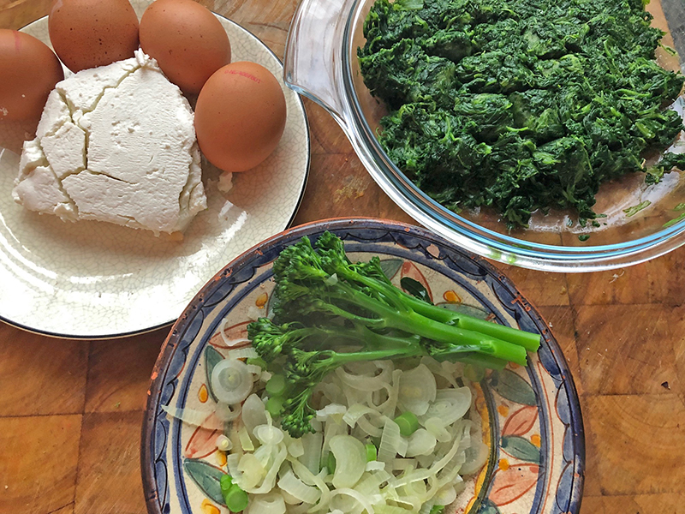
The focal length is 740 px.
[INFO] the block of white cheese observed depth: 39 cm
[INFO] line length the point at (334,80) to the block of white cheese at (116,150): 12 cm
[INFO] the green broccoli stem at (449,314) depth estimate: 36 cm
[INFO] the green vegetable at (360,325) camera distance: 35 cm
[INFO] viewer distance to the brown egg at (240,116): 38 cm
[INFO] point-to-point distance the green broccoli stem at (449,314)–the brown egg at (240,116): 15 cm
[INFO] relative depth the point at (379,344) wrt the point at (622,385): -6 cm
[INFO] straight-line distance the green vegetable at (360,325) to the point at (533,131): 12 cm
